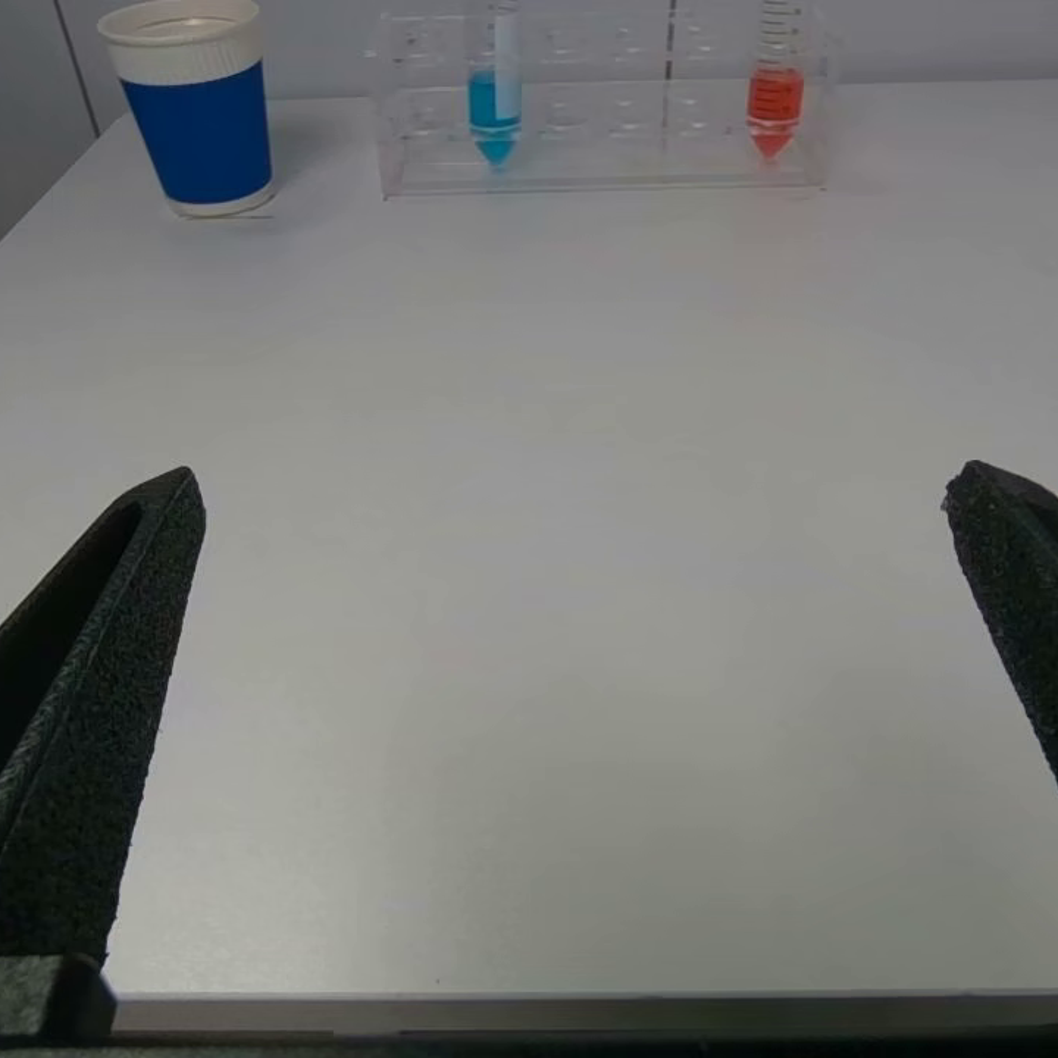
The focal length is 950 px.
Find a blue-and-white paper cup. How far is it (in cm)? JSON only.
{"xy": [185, 127], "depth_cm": 46.4}
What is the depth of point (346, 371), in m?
0.39
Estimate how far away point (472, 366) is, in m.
0.39
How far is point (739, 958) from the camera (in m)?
0.21
